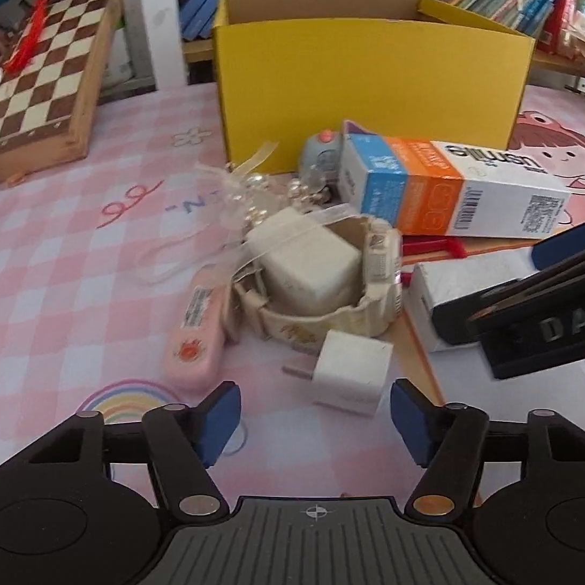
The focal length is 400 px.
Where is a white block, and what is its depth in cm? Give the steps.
Position in the image: (309, 268)
Edge pixels: (264, 281), (348, 242)
Apparent size = √((348 - 264)² + (281 - 242)²) = 93 px
Actual size ≈ 4.2 cm
Depth = focal length × actual size / apparent size = 400 × 4.2 / 93 = 18.1 cm
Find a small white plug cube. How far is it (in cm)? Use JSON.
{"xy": [350, 371], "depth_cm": 15.6}
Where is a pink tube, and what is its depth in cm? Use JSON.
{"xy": [194, 336], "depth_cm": 17.2}
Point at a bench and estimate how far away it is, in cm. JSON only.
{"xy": [39, 286], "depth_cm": 21.8}
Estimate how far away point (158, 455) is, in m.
0.074
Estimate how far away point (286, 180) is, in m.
0.272
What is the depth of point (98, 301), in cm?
21.0
